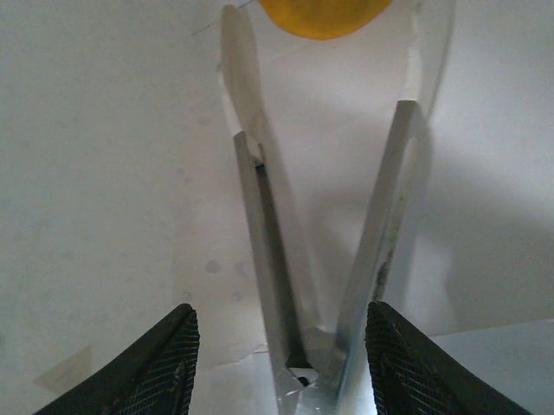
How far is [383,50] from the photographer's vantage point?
6.79 inches

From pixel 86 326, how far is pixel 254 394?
12.7 centimetres

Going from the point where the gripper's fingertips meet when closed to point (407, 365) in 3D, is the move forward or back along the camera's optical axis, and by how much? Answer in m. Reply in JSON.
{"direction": "back", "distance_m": 0.027}

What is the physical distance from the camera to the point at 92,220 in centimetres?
23.9

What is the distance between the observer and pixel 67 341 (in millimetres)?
219

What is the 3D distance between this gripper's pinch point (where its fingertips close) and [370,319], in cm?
2.5

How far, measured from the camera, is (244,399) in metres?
0.158

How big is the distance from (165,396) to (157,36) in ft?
0.869

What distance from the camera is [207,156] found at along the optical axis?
20.7cm

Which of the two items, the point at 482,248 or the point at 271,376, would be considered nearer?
the point at 482,248

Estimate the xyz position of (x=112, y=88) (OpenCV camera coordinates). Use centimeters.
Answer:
(-13.2, -9.4, 27.0)

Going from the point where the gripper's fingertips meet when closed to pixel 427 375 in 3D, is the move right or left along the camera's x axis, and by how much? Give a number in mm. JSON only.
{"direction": "right", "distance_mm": 25}

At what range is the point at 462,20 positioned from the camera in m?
0.158

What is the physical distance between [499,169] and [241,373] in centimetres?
14.6

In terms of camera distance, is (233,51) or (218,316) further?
(233,51)

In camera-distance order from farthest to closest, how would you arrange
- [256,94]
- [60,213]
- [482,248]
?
[60,213], [256,94], [482,248]

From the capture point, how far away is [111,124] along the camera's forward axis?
259mm

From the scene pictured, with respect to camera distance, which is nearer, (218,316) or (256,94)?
(218,316)

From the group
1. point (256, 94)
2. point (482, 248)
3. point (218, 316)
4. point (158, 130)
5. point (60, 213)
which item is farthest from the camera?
point (60, 213)

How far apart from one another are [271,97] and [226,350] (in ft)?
0.459

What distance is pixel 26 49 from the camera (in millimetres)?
355

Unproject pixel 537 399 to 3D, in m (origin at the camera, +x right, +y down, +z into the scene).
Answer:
(0.087, 0.065, 0.113)

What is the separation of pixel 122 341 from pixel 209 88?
0.165 m

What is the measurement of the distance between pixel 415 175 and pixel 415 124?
2.5 centimetres

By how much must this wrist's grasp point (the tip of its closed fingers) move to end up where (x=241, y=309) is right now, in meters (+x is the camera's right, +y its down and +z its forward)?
(-0.020, 0.020, 0.075)

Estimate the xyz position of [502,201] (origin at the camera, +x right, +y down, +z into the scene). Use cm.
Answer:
(8.9, -0.1, 13.2)

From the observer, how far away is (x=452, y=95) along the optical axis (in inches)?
5.96
